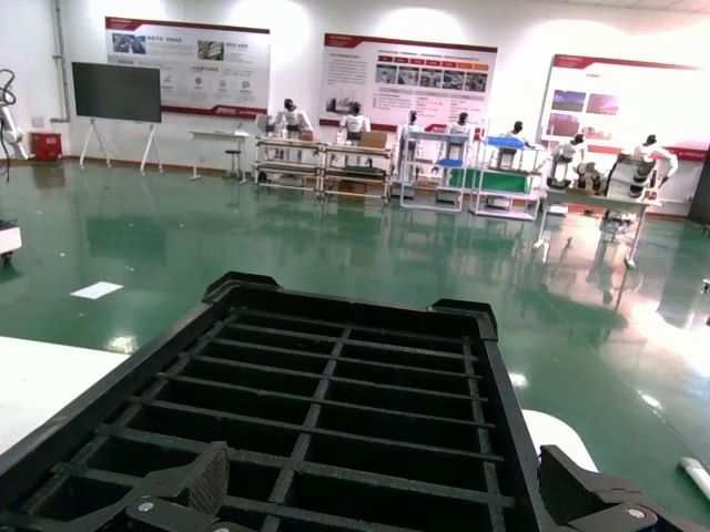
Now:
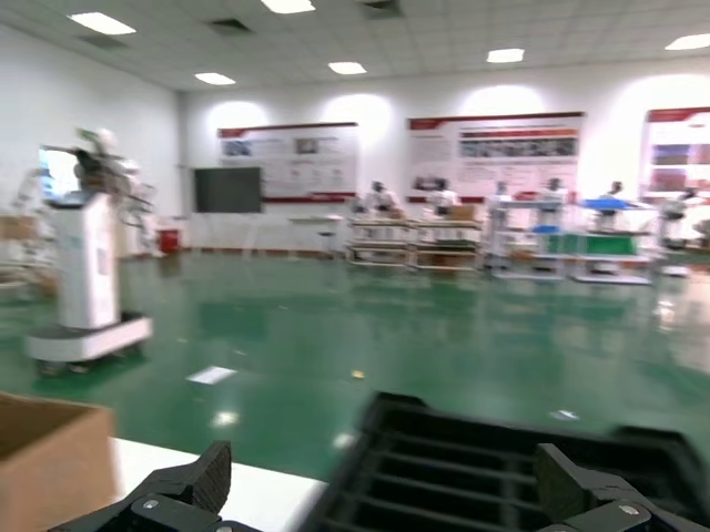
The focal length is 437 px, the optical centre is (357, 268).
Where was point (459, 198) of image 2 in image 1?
[372, 125]
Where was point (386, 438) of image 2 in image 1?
[233, 312]
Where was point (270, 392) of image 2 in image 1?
[163, 308]
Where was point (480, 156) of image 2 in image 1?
[396, 83]
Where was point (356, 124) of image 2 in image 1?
[269, 32]
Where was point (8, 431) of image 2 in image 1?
out of view
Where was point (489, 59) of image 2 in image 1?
out of view
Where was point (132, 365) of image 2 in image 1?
[5, 278]
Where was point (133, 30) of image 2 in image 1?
out of view
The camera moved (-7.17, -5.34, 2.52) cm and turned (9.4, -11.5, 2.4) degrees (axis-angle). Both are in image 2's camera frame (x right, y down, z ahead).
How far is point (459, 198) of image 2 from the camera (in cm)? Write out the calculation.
Match in image 1: (372, 125)
Lens distortion: small
With the camera's turn undone = (372, 125) rotated by (-9.4, 11.5, -2.4) degrees = (455, 196)
Shift in x = 455 - 459 = -4 px, too small to triangulate
Estimated depth: about 757.2 cm
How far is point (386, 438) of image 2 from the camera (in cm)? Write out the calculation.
Match in image 1: (233, 312)
Lens distortion: small
With the camera's turn undone = (233, 312) rotated by (-9.4, 11.5, -2.4) degrees = (325, 387)
Shift in x = 325 - 386 = -61 px
Pixels from centre = 325 - 357 = -32 px
Depth = (focal length * move right - pixels from centre * move ahead) / shift = (437 * (-7.17) - (-32) * 2.52) / (-61) = (-3133.29 - (-80.64)) / (-61) = -3052.65 / (-61) = 50.0 cm
